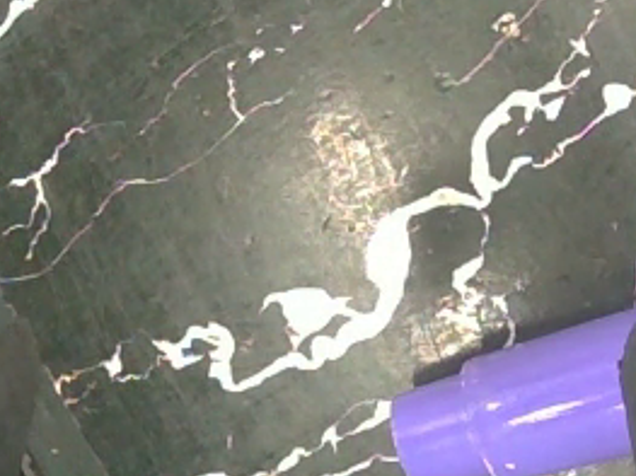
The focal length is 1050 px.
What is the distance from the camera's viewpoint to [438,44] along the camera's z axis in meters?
0.26

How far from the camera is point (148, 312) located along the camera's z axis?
29.6 centimetres

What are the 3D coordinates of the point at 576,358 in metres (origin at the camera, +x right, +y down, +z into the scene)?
(0.059, 0.027, 0.239)

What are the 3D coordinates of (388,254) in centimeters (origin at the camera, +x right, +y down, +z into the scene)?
(1.9, 0.4, 27.4)

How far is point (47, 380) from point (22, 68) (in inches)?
3.55

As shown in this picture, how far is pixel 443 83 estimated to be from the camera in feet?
0.87

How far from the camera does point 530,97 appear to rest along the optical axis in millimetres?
259

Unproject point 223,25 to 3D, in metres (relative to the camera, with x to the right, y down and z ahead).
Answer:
(-0.025, -0.057, 0.279)

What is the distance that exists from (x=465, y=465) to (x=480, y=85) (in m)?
0.09

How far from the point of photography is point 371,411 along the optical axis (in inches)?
11.05

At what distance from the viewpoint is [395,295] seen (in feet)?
0.90

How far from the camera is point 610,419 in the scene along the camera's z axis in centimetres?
23.3

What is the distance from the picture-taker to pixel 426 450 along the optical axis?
24.9 cm

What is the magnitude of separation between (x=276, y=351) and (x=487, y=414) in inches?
2.64

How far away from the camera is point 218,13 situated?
0.28 meters

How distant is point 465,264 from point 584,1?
0.07 metres

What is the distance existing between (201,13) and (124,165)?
4.8cm
